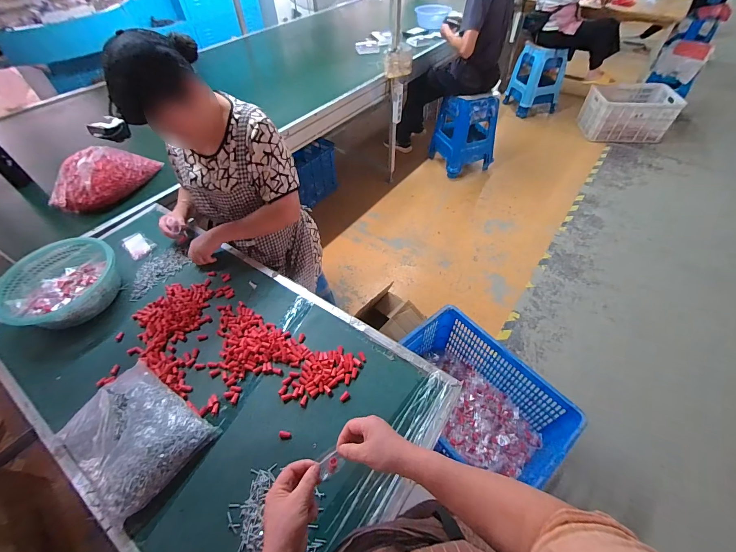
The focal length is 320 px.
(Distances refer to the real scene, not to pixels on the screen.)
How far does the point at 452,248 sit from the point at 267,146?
1.42 meters

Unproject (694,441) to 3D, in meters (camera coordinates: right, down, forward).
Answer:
(1.355, 0.687, 1.333)

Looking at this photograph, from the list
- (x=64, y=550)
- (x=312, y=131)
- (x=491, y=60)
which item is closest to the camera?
(x=64, y=550)

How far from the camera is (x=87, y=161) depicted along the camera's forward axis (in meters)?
1.10

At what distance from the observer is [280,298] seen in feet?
2.88

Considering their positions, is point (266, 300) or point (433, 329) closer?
point (266, 300)

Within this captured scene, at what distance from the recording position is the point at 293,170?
96.6 centimetres

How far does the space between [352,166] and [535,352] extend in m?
1.69

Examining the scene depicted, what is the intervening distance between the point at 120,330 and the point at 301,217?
0.64 meters

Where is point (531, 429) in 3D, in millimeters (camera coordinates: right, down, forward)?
(655, 616, 1287)

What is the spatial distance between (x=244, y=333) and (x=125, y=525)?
1.319ft

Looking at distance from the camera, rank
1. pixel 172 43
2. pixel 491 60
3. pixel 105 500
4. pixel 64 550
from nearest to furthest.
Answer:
pixel 105 500 → pixel 172 43 → pixel 64 550 → pixel 491 60

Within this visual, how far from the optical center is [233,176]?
92.3 centimetres

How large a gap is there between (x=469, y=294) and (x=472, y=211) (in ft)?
2.41

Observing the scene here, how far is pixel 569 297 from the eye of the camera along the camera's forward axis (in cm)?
178.8

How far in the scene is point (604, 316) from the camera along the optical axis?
173.3cm

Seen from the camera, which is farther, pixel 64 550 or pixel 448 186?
pixel 448 186

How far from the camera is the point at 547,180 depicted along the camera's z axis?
2.43 metres

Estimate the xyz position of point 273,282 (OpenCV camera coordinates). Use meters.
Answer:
(-0.269, 0.020, 0.919)

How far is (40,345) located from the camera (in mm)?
794

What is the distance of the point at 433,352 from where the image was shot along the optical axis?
153.0 cm

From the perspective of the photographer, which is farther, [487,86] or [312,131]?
[487,86]

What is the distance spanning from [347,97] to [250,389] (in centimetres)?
162.8
